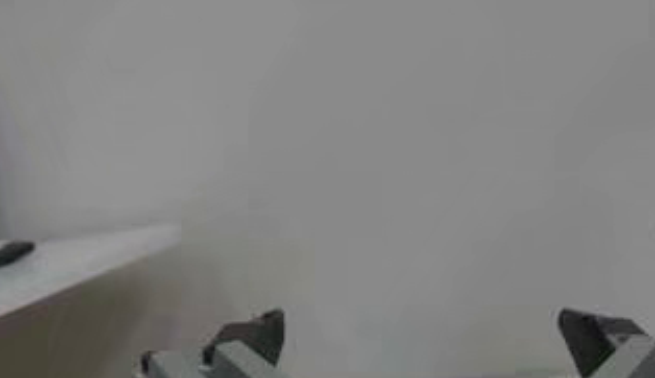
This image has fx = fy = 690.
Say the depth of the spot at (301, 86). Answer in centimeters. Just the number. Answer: 72.1
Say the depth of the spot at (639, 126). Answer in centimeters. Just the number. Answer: 64.1
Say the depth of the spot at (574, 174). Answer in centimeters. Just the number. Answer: 66.4
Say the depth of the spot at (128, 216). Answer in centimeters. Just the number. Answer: 79.1
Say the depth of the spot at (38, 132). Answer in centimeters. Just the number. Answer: 80.4
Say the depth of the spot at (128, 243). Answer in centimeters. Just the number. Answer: 68.2
